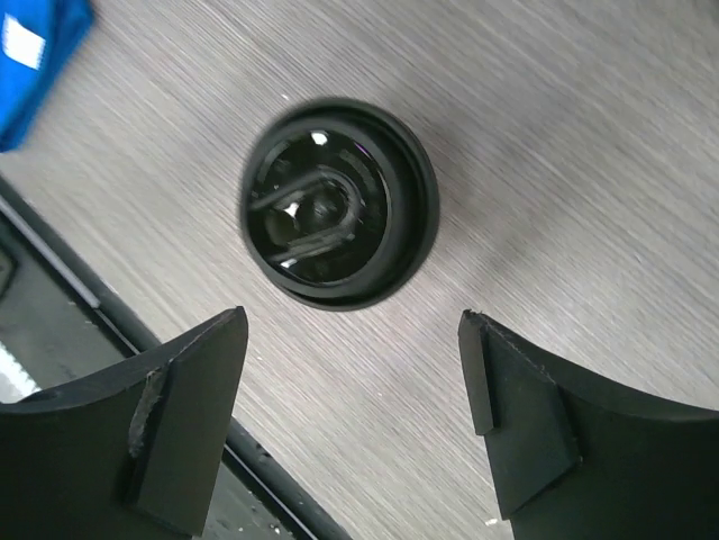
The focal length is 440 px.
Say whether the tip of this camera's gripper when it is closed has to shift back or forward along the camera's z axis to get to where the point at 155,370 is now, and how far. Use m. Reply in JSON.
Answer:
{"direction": "back", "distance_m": 0.060}

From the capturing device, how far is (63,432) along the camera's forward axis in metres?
0.060

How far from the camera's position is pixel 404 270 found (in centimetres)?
17.8

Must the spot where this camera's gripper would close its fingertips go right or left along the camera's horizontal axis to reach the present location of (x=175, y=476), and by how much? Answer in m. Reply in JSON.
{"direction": "left", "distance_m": 0.038}

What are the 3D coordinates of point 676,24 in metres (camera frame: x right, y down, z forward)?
(0.149, -0.116, 0.206)

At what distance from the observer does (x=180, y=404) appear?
0.323 ft

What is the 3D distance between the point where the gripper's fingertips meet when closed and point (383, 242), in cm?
3.5

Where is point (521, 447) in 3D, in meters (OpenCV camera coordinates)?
(0.037, 0.040, 0.099)

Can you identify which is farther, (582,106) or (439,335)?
(439,335)

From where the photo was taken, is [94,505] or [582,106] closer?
[94,505]

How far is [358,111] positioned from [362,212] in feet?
0.125

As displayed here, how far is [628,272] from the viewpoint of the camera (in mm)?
233

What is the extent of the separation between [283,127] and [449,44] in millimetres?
124

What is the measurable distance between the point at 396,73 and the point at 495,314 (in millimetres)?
152

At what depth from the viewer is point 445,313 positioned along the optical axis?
0.271m

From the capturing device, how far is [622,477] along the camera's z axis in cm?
6.1

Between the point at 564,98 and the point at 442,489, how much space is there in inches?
9.94

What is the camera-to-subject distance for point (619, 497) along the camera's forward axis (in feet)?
0.210

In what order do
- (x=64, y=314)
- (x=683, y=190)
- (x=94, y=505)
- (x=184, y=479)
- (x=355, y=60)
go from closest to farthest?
(x=94, y=505) → (x=184, y=479) → (x=683, y=190) → (x=355, y=60) → (x=64, y=314)

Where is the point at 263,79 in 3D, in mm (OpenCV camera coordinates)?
(-63, -122, 280)

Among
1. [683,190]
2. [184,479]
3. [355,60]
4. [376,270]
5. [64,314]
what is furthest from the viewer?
[64,314]

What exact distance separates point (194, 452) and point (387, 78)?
0.222m

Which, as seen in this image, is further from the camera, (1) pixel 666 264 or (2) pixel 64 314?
(2) pixel 64 314

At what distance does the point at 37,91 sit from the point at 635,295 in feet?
1.421

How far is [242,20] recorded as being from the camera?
27.7 cm

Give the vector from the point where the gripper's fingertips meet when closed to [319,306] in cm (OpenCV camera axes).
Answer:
(-1.5, -0.2, 4.0)

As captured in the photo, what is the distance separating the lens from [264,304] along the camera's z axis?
31.3 centimetres
